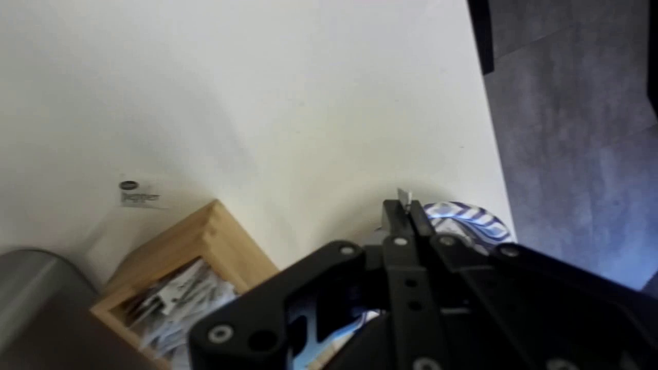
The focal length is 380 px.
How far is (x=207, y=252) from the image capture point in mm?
238

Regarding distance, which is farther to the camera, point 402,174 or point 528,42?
point 528,42

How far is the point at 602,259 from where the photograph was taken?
1668 millimetres

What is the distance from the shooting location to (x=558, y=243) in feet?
5.222

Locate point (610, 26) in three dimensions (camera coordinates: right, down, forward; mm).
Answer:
(909, -522, 1230)

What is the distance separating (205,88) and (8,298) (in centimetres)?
19.1

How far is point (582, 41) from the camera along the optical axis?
1238 millimetres

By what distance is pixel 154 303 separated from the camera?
9.50 inches

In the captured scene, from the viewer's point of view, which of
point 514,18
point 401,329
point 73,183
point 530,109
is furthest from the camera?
point 530,109

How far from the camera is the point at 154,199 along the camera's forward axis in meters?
0.283

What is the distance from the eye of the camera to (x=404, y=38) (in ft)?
0.851

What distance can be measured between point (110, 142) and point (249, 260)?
0.128 meters

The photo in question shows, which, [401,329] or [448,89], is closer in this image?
[401,329]

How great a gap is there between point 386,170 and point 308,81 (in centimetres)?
9.2

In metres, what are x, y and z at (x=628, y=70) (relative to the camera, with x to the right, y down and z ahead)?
(1.025, -0.400, 1.304)

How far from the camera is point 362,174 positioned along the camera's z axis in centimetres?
29.7

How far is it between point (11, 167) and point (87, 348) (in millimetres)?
139

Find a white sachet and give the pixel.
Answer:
[404, 197]
